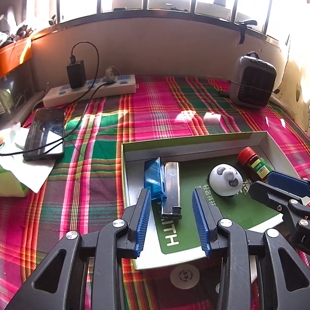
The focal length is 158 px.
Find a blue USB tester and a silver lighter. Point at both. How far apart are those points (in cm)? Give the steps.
Blue USB tester: at (154, 180), depth ≈ 17.8 cm
Silver lighter: at (172, 188), depth ≈ 18.4 cm
Gap in the image plane ≈ 2.3 cm
Depth gap = 18.4 - 17.8 = 0.6 cm
Total distance = sqrt(gap in the image plane^2 + depth gap^2) = sqrt(2.3^2 + 0.6^2) = 2.4 cm
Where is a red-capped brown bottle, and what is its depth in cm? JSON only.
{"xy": [254, 163], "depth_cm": 20.0}
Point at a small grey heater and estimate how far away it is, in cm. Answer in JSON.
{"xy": [252, 82], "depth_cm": 32.1}
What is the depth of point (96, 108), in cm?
31.3
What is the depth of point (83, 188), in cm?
18.1
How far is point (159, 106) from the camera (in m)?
0.331
